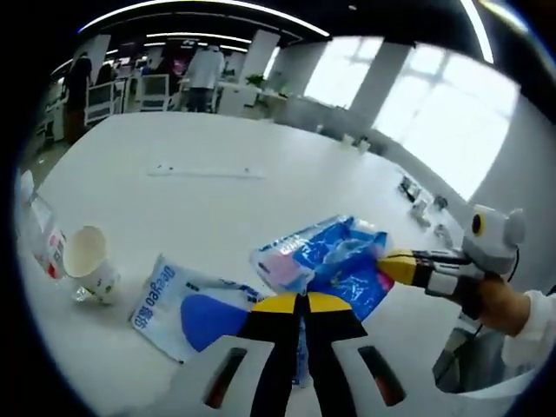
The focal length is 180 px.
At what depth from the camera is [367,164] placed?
1003mm

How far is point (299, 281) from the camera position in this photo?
129 millimetres

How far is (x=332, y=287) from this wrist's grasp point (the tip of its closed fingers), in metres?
0.04

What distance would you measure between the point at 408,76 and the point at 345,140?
2.08 meters

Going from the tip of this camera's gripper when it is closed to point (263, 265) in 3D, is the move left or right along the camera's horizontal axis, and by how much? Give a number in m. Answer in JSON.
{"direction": "left", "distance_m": 0.024}

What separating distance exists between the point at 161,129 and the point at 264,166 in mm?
432

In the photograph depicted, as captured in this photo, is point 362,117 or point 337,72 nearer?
point 362,117

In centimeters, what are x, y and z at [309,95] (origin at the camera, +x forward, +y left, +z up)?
(366.6, -32.7, 274.5)

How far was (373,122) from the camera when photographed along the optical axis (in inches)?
94.87

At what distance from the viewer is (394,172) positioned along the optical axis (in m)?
1.23

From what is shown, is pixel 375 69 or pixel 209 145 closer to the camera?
pixel 209 145

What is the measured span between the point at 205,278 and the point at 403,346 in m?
0.34

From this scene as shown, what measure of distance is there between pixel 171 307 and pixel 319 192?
444mm

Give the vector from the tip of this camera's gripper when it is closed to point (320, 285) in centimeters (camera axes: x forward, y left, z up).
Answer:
(0.8, -2.1, -0.4)

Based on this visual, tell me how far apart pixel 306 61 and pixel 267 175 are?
4.92 meters

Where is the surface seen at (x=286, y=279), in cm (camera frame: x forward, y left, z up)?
(13.4, 0.7, -5.0)

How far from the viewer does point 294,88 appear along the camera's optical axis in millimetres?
4029

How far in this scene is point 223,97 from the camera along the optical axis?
232.7cm

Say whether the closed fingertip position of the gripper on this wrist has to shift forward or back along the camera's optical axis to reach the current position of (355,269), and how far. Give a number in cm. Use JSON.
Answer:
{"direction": "forward", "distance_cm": 3.8}

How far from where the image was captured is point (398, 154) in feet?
6.96

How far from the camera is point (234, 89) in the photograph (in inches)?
91.26

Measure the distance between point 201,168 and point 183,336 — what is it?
1.219 ft

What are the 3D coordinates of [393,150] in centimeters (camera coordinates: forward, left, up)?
(217.9, -135.4, 86.8)

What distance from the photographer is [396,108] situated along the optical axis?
2.04 metres

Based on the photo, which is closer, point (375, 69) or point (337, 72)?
point (375, 69)

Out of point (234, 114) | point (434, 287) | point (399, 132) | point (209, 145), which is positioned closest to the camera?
point (434, 287)

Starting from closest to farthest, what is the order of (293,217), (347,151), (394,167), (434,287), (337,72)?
(434,287) < (293,217) < (347,151) < (394,167) < (337,72)
